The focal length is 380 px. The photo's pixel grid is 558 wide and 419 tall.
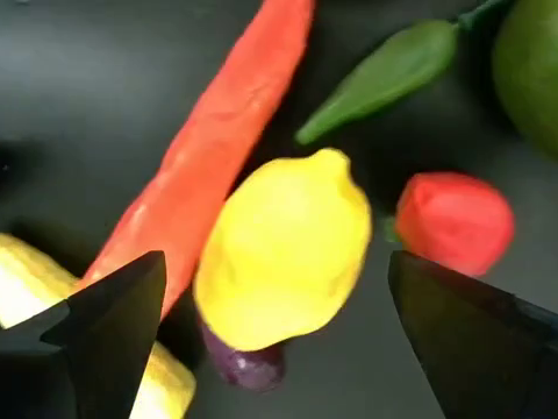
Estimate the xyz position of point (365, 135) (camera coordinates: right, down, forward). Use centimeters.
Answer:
(3.0, -2.6, 13.6)

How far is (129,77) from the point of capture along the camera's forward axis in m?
0.14

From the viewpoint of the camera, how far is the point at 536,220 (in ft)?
0.45

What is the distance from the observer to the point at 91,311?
2.65 inches

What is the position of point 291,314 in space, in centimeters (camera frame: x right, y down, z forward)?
(0.3, 3.2, 11.5)

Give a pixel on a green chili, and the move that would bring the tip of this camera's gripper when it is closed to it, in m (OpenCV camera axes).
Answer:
(388, 76), offset (0.030, -0.059, 0.007)

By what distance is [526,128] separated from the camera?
0.353ft

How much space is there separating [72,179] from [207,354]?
10.3cm

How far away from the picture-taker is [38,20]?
139mm

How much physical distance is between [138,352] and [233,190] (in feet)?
0.21

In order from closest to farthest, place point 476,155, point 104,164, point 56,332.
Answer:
point 56,332, point 476,155, point 104,164

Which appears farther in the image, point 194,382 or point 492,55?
point 194,382

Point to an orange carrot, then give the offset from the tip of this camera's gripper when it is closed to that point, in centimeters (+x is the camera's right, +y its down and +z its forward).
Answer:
[207,150], offset (-2.6, -3.8, 1.3)

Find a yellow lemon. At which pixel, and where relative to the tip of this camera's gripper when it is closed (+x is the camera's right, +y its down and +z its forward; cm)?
(283, 250), offset (-0.1, -0.7, -0.1)

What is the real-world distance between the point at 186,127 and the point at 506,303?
0.325 feet

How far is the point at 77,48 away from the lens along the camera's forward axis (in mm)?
141

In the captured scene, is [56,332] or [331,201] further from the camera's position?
[331,201]

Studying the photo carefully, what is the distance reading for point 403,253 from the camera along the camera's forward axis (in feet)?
0.35

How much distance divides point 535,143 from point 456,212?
27mm

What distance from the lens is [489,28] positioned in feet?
0.39
